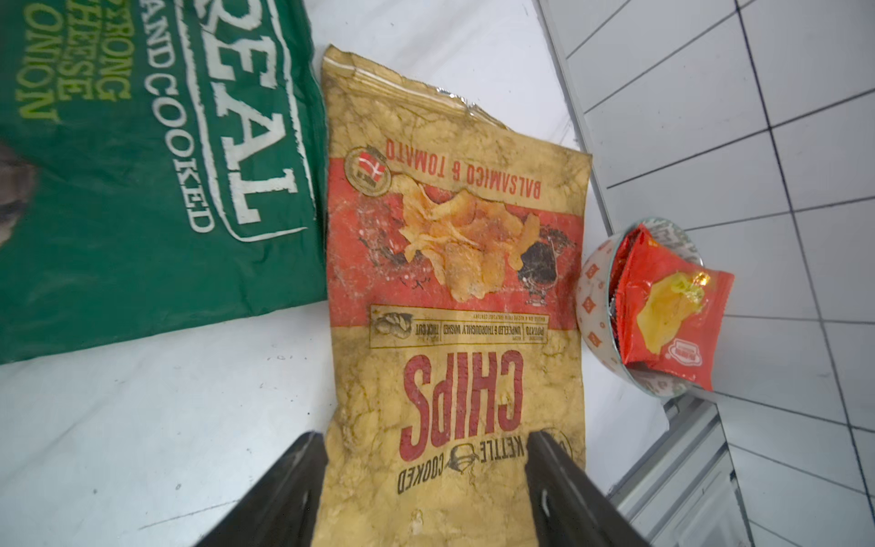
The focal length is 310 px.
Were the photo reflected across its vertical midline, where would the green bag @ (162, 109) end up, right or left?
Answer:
right
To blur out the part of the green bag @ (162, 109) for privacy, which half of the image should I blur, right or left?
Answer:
left
